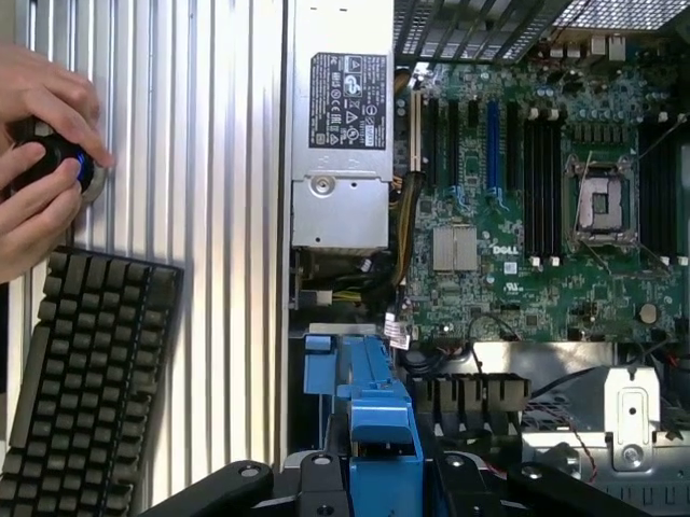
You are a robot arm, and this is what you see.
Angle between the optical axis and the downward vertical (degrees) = 1
